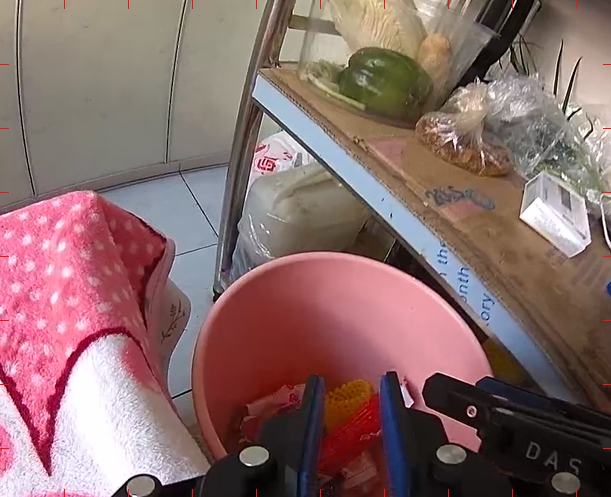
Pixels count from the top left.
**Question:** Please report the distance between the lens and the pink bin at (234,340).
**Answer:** The pink bin at (234,340) has a depth from the camera of 281 mm.

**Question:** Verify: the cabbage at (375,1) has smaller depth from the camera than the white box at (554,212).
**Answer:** No.

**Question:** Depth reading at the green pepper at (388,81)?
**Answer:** Seen from the camera, the green pepper at (388,81) lies at a depth of 380 mm.

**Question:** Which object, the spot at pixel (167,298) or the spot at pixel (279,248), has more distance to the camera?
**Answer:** In terms of distance to the camera, between the spot at pixel (167,298) and the spot at pixel (279,248) the larger belongs to the spot at pixel (279,248).

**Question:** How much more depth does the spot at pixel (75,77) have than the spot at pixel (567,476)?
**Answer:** The distance from the camera to the spot at pixel (75,77) exceeds that to the spot at pixel (567,476) by 629 mm.

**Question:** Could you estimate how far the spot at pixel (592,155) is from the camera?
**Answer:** From the viewpoint of this photo, the spot at pixel (592,155) is 397 mm away.

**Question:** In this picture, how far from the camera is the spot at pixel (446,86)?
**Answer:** Looking through the camera, the spot at pixel (446,86) is about 392 mm away.

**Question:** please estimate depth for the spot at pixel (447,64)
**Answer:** The spot at pixel (447,64) has a depth from the camera of 382 mm.

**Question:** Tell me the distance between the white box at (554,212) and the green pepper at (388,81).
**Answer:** A straight line from the white box at (554,212) to the green pepper at (388,81) would be 224 mm long.

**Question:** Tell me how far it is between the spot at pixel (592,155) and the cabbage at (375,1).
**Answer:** Between the spot at pixel (592,155) and the cabbage at (375,1), the distance is 353 mm.

